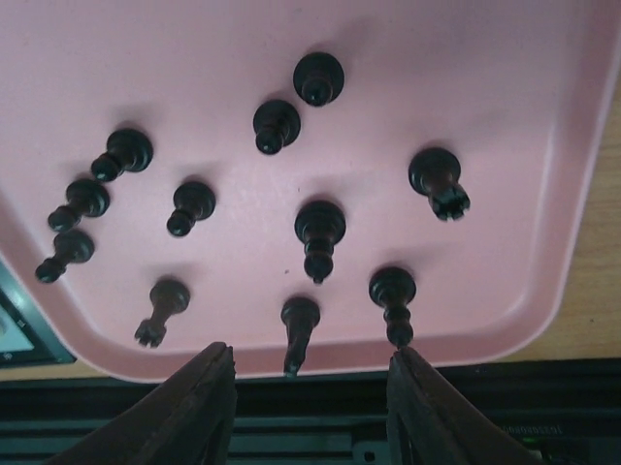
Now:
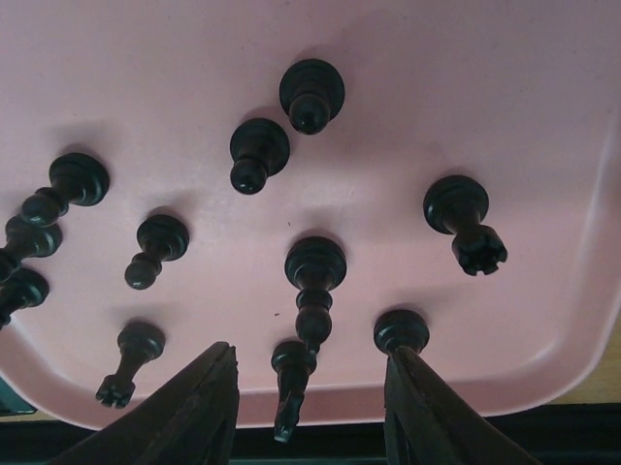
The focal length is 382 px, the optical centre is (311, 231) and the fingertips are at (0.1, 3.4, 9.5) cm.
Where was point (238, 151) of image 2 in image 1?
[260, 124]
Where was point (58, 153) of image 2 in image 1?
[114, 128]
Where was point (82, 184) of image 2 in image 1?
[134, 152]
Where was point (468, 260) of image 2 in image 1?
[439, 207]
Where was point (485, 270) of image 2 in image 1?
[454, 216]
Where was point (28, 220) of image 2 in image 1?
[95, 178]
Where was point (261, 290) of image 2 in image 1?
[274, 249]
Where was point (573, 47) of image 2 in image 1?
[521, 42]
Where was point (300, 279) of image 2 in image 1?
[307, 234]
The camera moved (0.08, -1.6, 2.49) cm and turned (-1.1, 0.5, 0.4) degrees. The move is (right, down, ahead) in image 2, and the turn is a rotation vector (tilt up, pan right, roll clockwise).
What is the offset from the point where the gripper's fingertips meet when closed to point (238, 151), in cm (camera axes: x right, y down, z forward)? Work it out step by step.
Match in image 1: (260, 124)
Lens distortion: small
Corrected for the turn = (260, 124) rotated by (1.1, -0.5, -0.4) degrees = (256, 116)
Parallax in y = 116 - 151 = -35 px
Pixels from centre = 116 - 231 = -115 px
Depth = (focal length * move down - pixels from centre * move ahead) / parallax = (382 * (-1.6) - (-115) * 2.49) / (-35) = (-611.2 - (-286.35)) / (-35) = -324.85 / (-35) = 9.3 cm
Right of the camera = (x - centre x) * depth / focal length = (238 - 311) * 9.3 / 382 = -1.8 cm
Down from the camera = (y - centre y) * depth / focal length = (151 - 231) * 9.3 / 382 = -1.9 cm
Offset = (right, down, depth) - fingertips = (-1.8, -1.9, 9.3) - (0.1, 3.4, 9.5) = (-1.9, -5.3, -0.2) cm
Between the fingers? no
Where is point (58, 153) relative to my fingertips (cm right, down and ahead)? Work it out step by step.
Match in image 1: (114, 128)
Lens distortion: small
Corrected for the turn = (114, 128) rotated by (1.1, -0.5, -0.4) degrees = (108, 121)
Parallax in x = 108 - 58 = 50 px
Pixels from centre = 108 - 311 = -203 px
Depth = (focal length * move right - pixels from centre * move ahead) / parallax = (382 * 0.08 - (-203) * 2.49) / 50 = (30.56 - (-505.47)) / 50 = 536.03 / 50 = 10.7 cm
Right of the camera = (x - centre x) * depth / focal length = (58 - 311) * 10.7 / 382 = -7.1 cm
Down from the camera = (y - centre y) * depth / focal length = (153 - 231) * 10.7 / 382 = -2.2 cm
Offset = (right, down, depth) - fingertips = (-7.1, -2.2, 10.7) - (0.1, 3.4, 9.5) = (-7.2, -5.6, 1.2) cm
Between the fingers? no
